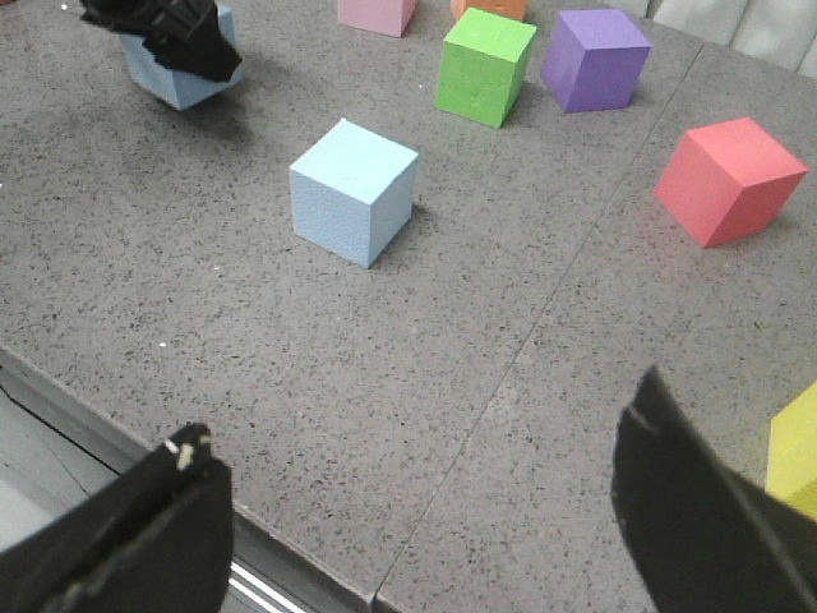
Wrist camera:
Pulling the red cube at <728, 179> toward the side edge of the photo it's farthest from: right or left?
Answer:
left
To find the blue block at <352, 181> in the image after spotting the yellow cube at <793, 441>, should I look left or right?
Answer:
left
If the red cube at <728, 179> were turned to face toward the blue block at <352, 181>, which way would it face in the image, left or right?
Answer:
left
